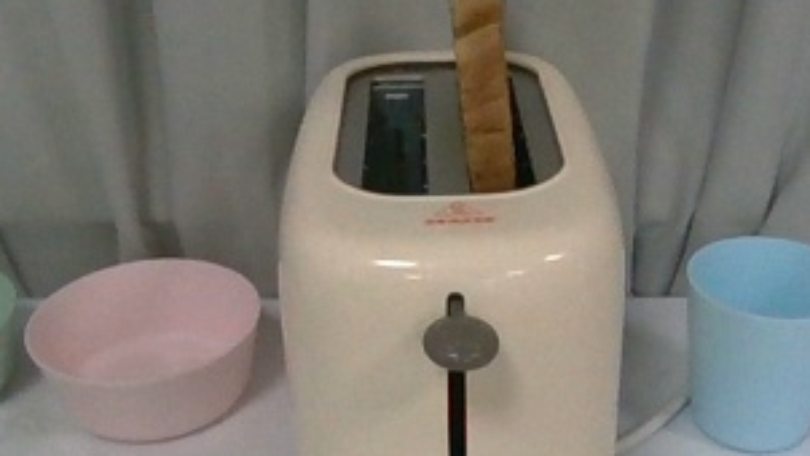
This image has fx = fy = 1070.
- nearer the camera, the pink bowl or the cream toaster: The cream toaster
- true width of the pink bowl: 112 mm
